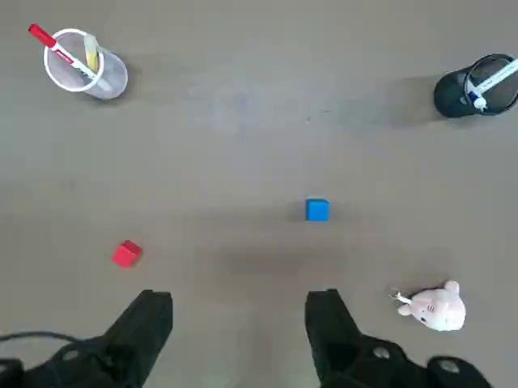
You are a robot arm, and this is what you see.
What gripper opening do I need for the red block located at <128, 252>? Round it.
Best guess: 4 cm.
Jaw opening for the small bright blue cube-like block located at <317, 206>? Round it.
Roughly 4 cm.
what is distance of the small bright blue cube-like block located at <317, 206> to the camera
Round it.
56 cm.
